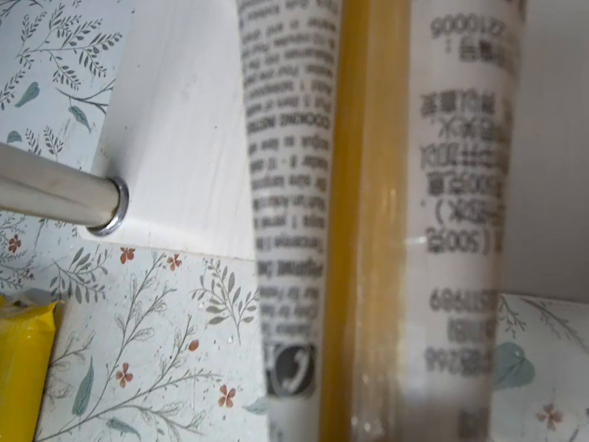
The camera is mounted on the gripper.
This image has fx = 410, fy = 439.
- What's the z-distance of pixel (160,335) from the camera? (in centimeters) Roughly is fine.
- Pixel (160,335) sits about 30 cm away.
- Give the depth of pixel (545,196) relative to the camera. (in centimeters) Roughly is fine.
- That's 13 cm.
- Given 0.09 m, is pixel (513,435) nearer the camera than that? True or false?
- false
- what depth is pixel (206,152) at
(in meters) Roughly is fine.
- 0.22 m or so.
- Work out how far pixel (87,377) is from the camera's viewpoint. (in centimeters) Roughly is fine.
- Roughly 32 cm.
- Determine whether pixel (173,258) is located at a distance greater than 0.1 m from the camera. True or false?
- true
